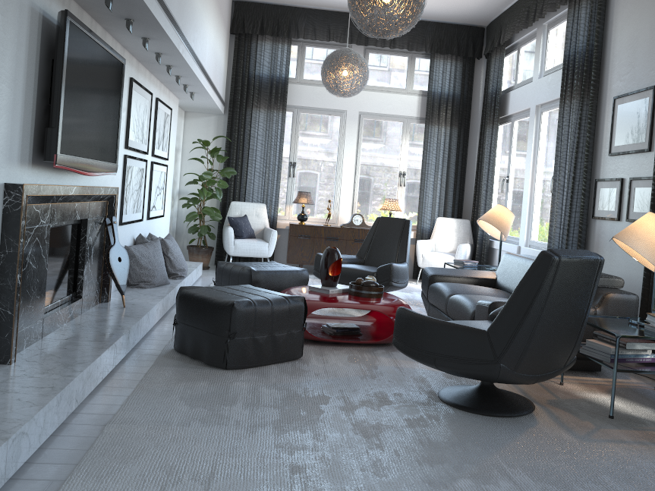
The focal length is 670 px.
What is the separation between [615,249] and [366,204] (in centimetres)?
398

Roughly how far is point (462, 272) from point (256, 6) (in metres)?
4.51

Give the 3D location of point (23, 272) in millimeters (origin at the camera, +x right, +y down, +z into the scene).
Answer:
(-1365, 118, 3080)

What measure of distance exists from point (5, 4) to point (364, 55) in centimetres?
622

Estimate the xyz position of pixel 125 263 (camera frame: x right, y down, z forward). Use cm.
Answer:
(-132, 12, 447)

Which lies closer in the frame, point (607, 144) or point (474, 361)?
point (474, 361)

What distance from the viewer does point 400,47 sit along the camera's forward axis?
832 cm

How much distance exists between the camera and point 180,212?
27.8ft

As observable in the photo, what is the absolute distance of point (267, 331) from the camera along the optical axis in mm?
3767

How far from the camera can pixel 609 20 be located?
5.36 metres

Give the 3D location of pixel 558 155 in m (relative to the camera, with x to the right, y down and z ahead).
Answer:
(2.08, -0.81, 5.98)

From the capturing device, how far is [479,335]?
9.92 feet

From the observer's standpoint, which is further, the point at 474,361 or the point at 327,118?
the point at 327,118

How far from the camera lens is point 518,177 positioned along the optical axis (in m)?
7.43

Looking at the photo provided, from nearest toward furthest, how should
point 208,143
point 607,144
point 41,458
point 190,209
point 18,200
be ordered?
point 41,458 < point 18,200 < point 607,144 < point 208,143 < point 190,209

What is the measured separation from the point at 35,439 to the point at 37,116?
60.4 inches

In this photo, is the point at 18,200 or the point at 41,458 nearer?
the point at 41,458

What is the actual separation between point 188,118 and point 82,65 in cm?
508

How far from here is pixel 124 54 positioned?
469 cm

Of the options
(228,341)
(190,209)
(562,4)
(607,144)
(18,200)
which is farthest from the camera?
(190,209)

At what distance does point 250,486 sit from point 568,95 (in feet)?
15.6

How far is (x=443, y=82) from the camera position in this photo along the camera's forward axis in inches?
332

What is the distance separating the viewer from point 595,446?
9.35 ft
